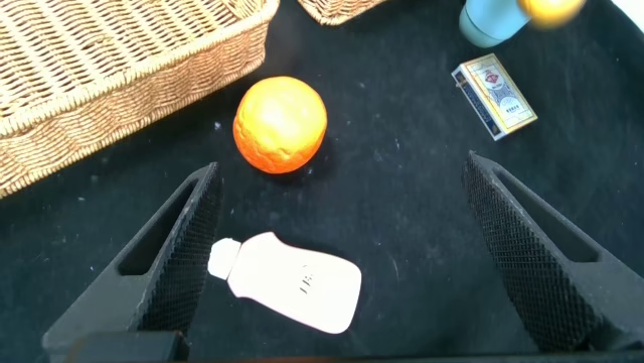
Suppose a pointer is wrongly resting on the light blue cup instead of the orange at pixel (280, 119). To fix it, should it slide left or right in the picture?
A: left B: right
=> A
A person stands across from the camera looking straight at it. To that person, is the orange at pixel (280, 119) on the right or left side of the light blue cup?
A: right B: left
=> A
